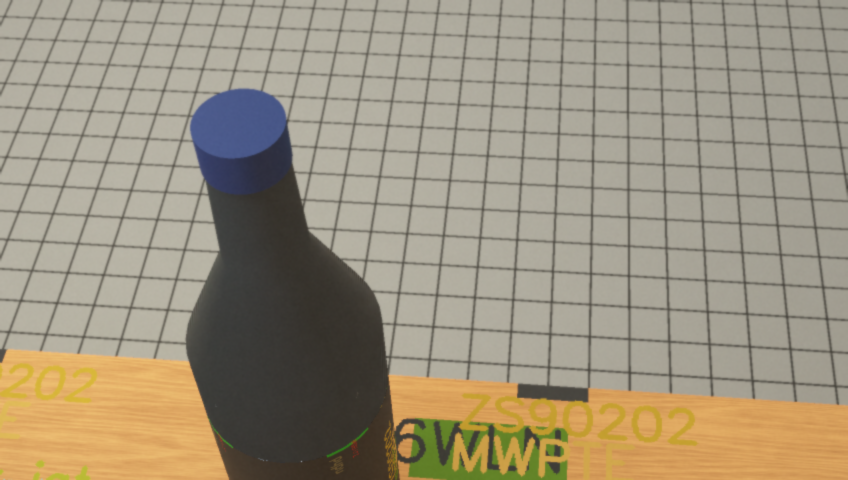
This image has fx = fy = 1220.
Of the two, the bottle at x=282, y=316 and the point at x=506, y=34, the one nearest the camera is the bottle at x=282, y=316.
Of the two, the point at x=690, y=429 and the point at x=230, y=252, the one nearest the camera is the point at x=230, y=252.
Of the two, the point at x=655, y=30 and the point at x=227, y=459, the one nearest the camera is the point at x=227, y=459.
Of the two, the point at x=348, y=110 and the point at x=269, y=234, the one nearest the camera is the point at x=269, y=234.
